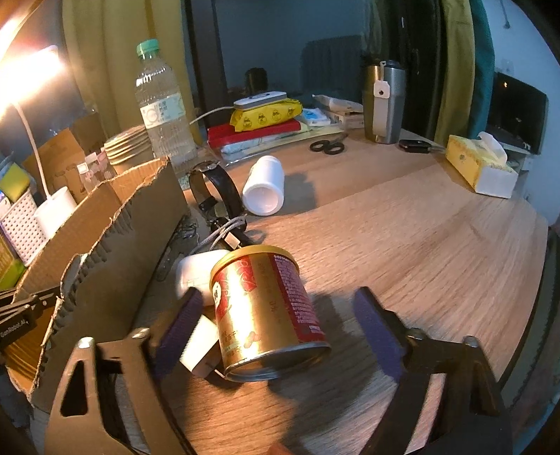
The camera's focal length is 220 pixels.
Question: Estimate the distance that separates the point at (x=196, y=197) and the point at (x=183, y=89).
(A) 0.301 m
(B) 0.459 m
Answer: (A)

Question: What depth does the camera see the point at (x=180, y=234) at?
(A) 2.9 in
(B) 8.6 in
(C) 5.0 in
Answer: (B)

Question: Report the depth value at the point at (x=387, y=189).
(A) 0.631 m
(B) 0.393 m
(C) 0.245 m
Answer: (C)

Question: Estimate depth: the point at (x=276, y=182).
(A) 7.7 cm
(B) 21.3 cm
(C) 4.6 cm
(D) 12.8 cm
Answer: (B)

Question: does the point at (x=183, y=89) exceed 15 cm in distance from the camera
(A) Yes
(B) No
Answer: (A)

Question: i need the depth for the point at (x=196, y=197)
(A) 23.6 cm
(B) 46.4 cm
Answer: (A)

